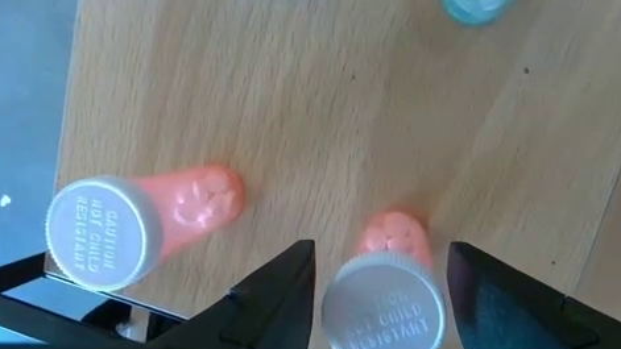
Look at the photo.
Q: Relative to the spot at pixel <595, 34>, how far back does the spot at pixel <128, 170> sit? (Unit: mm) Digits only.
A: 45
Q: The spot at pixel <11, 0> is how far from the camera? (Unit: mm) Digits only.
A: 1308
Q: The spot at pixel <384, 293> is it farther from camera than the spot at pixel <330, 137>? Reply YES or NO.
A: NO
